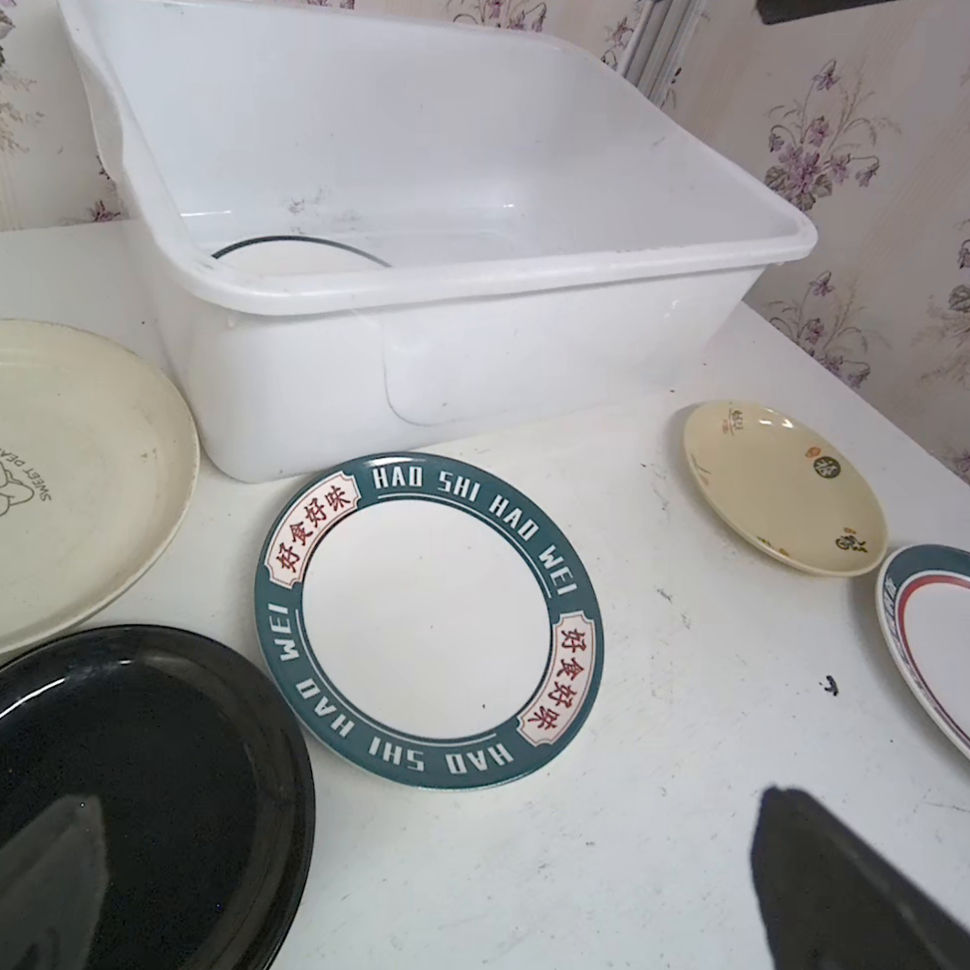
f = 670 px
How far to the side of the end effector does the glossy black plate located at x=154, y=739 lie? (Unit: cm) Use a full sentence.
Lining my fingers up with the glossy black plate located at x=154, y=739 takes a sideways move of 11.2 centimeters to the left.
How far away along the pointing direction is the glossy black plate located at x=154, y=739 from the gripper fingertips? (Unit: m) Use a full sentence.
The forward distance from the fingertips along the gripper's pointing direction to the glossy black plate located at x=154, y=739 is 0.137 meters.
